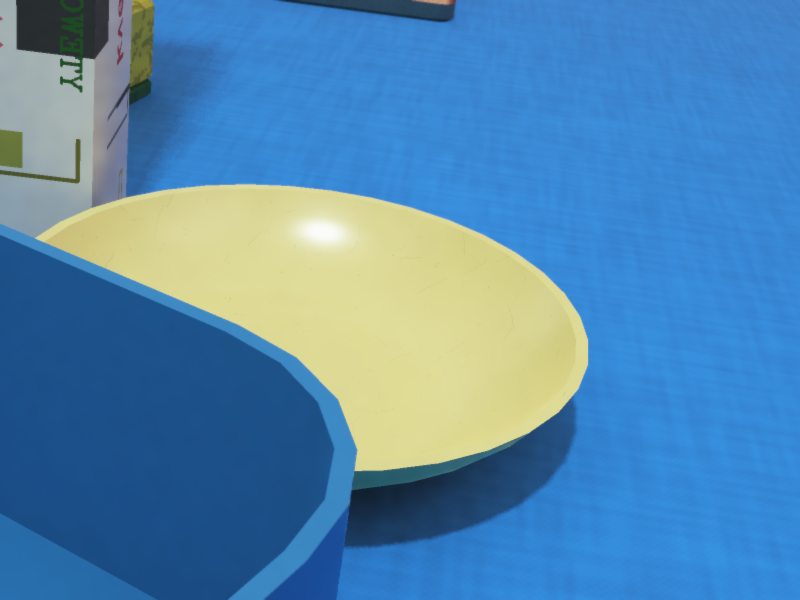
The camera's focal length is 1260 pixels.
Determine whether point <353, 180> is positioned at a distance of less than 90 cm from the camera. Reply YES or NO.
YES.
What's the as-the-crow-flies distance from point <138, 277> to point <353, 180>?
Measured in 3D, the distance from point <138, 277> to point <353, 180> is 12.9 cm.
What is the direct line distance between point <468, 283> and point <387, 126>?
The direct distance between point <468, 283> and point <387, 126> works out to 17.0 cm.
